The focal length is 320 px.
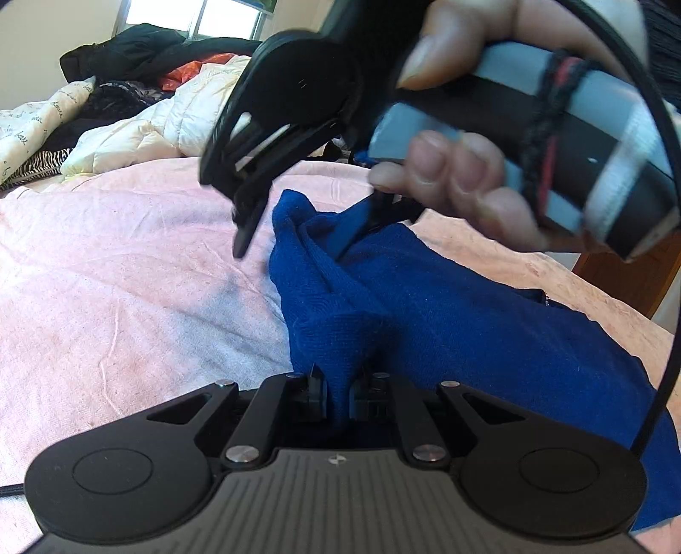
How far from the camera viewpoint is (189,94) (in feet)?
1.422

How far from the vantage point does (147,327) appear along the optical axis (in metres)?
0.146

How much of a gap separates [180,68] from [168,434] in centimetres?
73.9

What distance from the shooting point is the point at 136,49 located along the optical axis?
0.488 meters

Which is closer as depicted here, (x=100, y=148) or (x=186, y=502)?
(x=186, y=502)

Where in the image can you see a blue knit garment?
[447,307]

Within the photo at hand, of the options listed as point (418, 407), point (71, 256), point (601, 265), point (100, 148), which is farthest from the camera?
point (601, 265)

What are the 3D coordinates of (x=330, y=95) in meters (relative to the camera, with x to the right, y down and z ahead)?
(-0.003, -0.074, 0.110)

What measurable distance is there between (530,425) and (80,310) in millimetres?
203

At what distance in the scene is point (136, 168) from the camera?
362mm

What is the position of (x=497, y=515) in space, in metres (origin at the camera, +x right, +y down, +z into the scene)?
(0.027, 0.039, 0.039)

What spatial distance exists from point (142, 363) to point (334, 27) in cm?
16.5

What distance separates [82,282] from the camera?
0.149 metres

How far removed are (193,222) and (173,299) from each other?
10.8cm

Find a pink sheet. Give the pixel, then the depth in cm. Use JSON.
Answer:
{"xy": [127, 277], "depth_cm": 16.8}

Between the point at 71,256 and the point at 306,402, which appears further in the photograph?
the point at 71,256

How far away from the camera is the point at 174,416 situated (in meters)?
0.074

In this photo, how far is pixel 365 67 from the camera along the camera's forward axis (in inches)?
3.92

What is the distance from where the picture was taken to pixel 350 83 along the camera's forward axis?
0.106m
